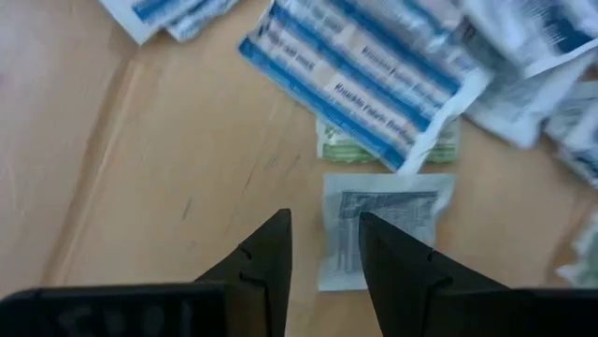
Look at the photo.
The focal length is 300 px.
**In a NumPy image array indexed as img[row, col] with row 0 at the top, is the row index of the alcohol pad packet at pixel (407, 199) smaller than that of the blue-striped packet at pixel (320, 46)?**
no

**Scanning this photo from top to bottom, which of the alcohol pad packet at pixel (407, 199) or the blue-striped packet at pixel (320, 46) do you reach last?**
the alcohol pad packet

